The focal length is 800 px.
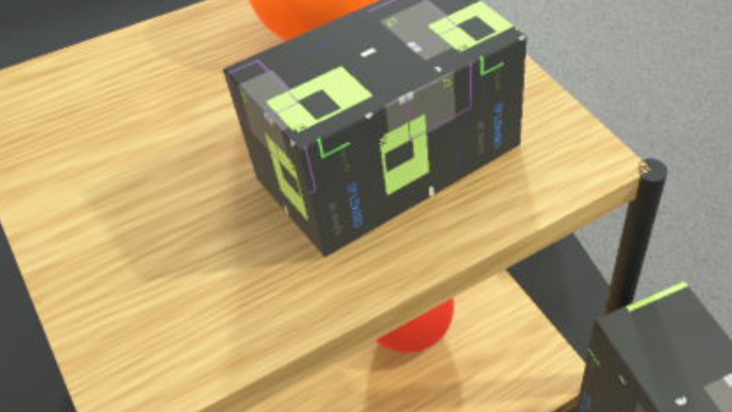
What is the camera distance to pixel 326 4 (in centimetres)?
44.7

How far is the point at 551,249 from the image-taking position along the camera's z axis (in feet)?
2.252

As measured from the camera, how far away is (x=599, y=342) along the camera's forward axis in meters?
0.454

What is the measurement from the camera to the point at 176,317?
0.379 m

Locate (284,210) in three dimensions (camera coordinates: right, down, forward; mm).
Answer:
(-39, 3, 414)

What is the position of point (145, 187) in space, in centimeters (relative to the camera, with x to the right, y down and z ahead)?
(-11.0, -0.9, 43.5)

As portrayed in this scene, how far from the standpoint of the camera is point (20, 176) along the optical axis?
0.449 m

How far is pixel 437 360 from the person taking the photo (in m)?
0.607

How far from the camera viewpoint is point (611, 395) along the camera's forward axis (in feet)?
1.517

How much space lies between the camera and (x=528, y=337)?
0.611 metres

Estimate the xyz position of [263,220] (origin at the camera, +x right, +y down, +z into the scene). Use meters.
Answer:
(-0.049, 0.008, 0.412)

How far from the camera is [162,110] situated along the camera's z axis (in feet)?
1.554
